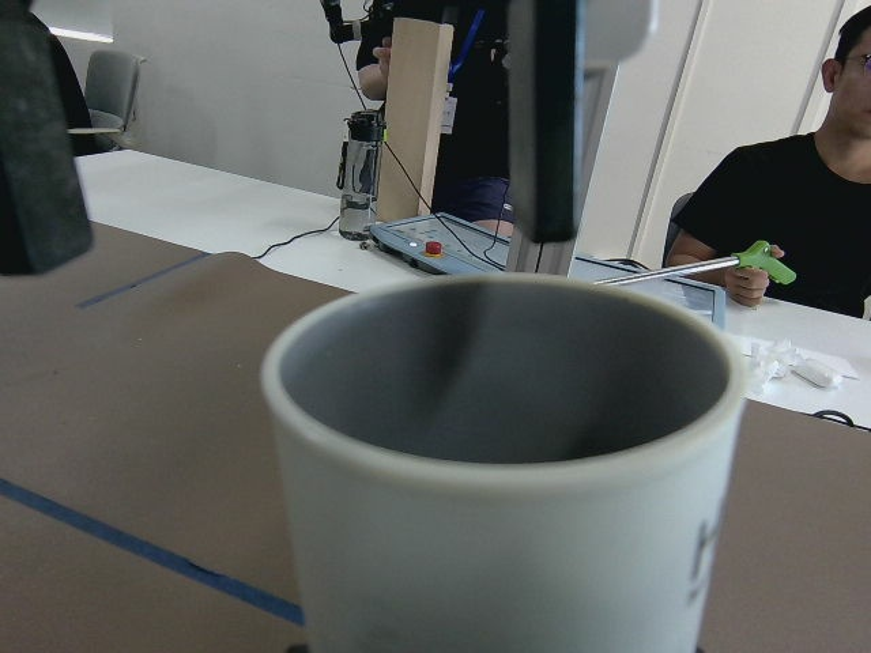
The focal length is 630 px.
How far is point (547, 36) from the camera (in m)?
0.127
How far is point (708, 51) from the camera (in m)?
2.169
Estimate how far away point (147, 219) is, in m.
1.153
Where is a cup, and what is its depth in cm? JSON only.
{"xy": [505, 517], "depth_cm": 8.1}
